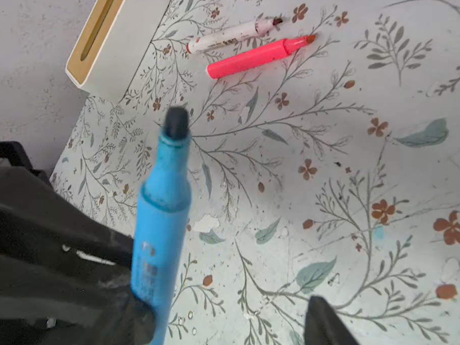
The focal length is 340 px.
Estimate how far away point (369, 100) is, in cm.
22.9
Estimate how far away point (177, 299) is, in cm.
29.4
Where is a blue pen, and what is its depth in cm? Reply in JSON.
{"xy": [167, 192], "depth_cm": 8.7}
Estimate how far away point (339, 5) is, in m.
0.273
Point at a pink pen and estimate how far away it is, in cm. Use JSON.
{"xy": [284, 48], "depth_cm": 28.4}
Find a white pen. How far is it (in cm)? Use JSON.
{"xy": [254, 28], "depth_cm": 31.8}
